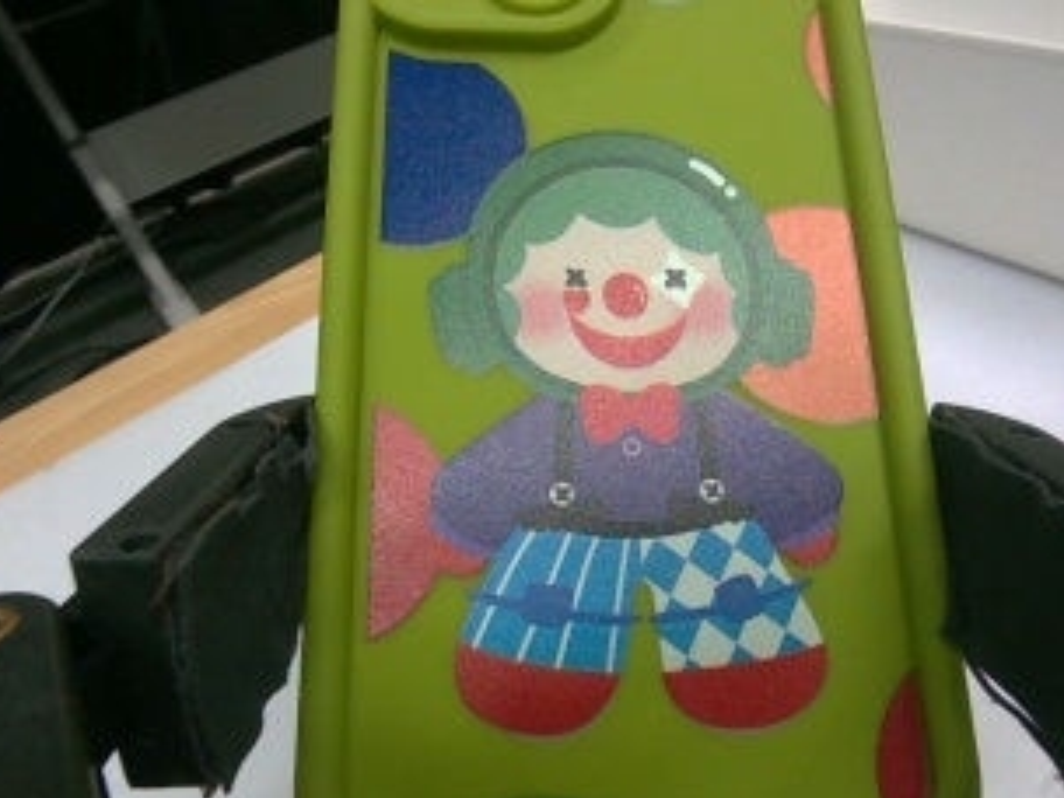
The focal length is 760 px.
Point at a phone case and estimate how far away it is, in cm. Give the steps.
Pixel: (628, 656)
Edges: (320, 420), (922, 420)
Span in pixels = 922 - 320 = 602 px
Real span ≈ 6.7 cm
Distance = focal length · real span / span in pixels = 760 · 6.7 / 602 = 8.5 cm
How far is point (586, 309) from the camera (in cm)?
8.9
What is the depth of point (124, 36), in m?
1.592
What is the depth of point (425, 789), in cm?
7.6
